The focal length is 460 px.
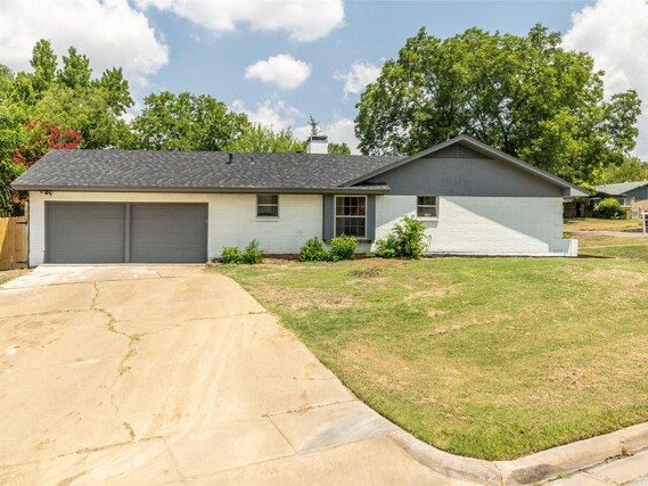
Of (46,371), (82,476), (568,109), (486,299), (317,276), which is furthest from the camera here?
(568,109)

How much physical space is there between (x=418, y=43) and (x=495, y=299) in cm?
3216

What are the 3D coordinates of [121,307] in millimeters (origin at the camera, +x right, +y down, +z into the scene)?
(-4110, 1316, 9302)

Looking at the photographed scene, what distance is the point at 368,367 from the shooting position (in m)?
6.28

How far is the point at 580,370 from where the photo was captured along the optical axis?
6.11 meters

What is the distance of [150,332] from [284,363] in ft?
8.75

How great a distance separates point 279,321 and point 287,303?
128 centimetres

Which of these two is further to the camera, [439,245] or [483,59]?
[483,59]

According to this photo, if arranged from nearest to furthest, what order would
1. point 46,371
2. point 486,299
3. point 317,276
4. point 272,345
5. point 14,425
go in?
point 14,425 → point 46,371 → point 272,345 → point 486,299 → point 317,276

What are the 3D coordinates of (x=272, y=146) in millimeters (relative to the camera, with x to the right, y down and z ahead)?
(-4495, -8465, 40491)

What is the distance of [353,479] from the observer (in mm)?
3847

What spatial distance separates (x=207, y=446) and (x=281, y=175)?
14.1 m

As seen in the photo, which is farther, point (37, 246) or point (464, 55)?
point (464, 55)

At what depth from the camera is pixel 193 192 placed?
1576 cm

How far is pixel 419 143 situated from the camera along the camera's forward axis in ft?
120

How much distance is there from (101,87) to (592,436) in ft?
144

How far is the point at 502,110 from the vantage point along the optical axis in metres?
34.3

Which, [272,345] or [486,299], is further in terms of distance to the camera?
[486,299]

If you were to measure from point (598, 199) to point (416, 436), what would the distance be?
5982cm

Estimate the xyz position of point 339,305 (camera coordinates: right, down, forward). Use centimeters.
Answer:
(32, 127, 944)

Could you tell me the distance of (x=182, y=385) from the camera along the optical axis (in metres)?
5.69

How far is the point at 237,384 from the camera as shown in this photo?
574 cm

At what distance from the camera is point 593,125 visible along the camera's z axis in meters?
35.5
